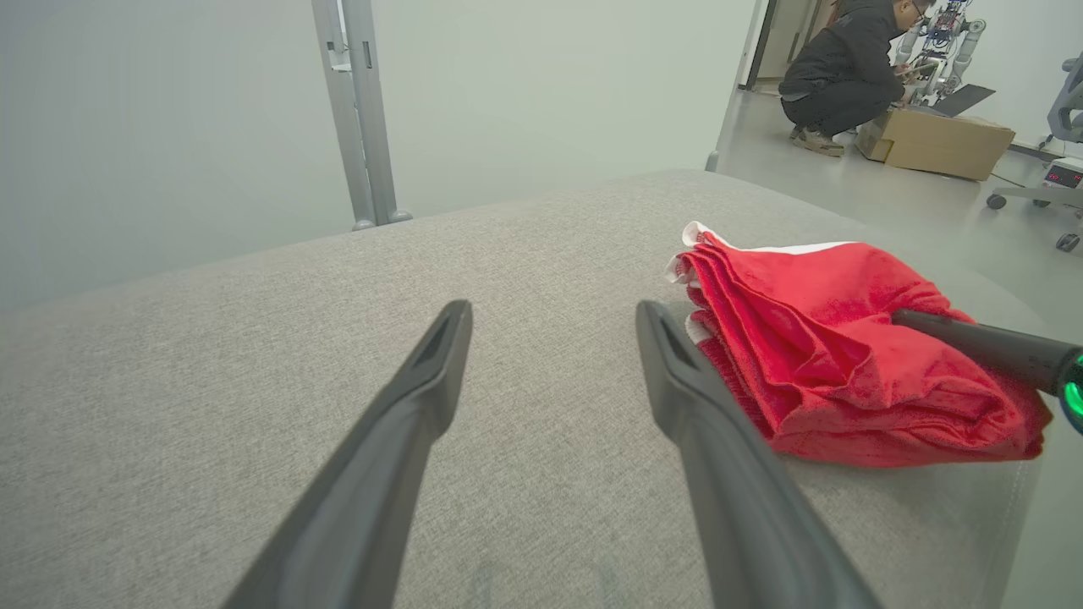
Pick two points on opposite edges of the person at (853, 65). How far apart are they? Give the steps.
Actual size ~ 59.6 cm
Endpoints: (814, 37), (901, 98)
Size in the image = sqrt((901 - 814)**2 + (98 - 37)**2) = 106 px
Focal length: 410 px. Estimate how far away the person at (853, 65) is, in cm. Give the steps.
Distance from the camera = focal length * actual size / size in the image = 410 * 59.6 / 106 = 230.5 cm
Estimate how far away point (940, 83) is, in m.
2.457
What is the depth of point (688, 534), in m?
0.179
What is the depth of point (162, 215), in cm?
52.5
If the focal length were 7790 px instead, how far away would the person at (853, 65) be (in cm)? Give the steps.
Distance from the camera = focal length * actual size / size in the image = 7790 * 59.6 / 106 = 4380.0 cm
